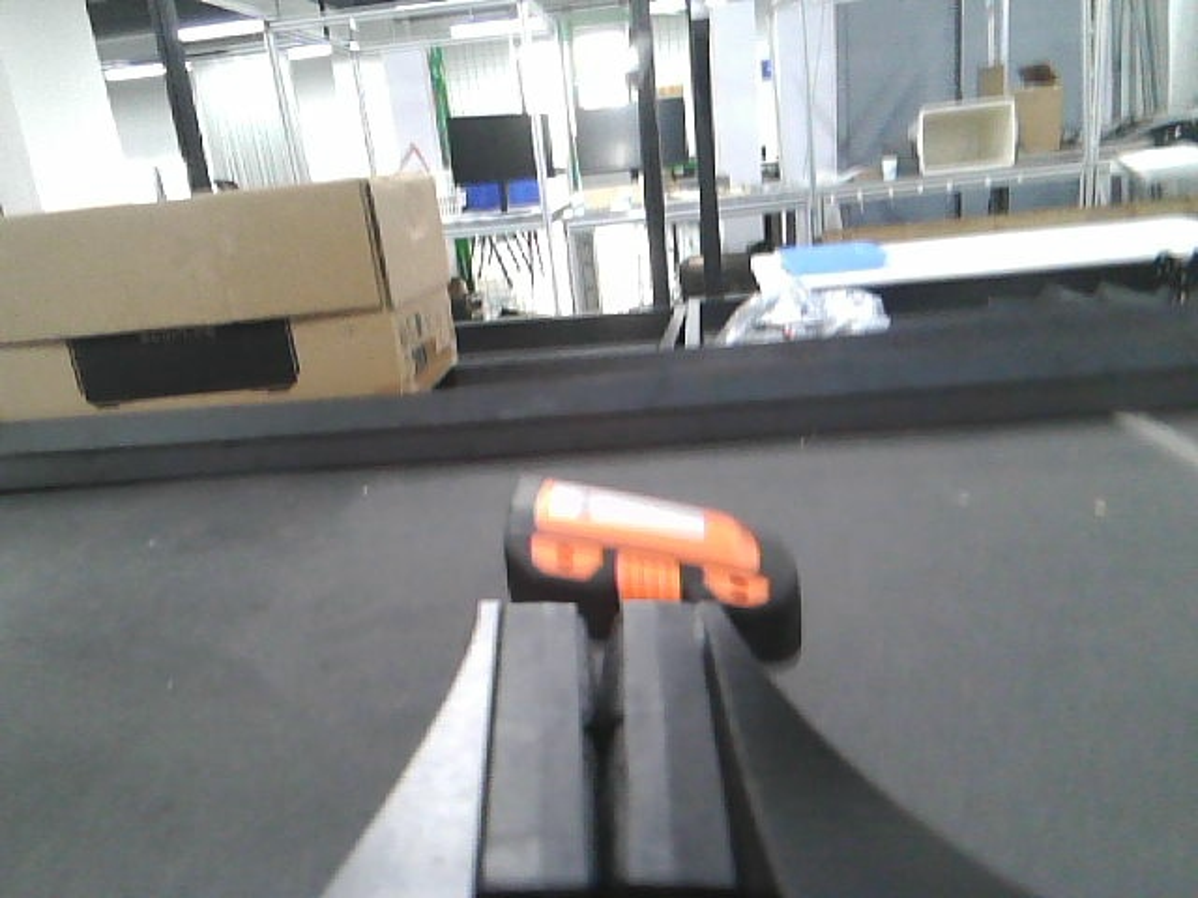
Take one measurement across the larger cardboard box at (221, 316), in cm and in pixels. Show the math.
Actual size ≈ 22.3 cm
Endpoints: (213, 196), (228, 403)
Size in pixels = sqrt((228 - 213)^2 + (403 - 196)^2) = 208 px
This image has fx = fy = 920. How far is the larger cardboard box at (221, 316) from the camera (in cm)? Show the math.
Distance from the camera = focal length * actual size / size in pixels = 920 * 22.3 / 208 = 98.6 cm
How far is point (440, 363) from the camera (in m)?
1.168
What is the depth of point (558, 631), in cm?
10.7
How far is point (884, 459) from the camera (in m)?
0.838
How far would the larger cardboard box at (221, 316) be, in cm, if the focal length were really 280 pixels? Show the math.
Distance from the camera = focal length * actual size / size in pixels = 280 * 22.3 / 208 = 30.0 cm
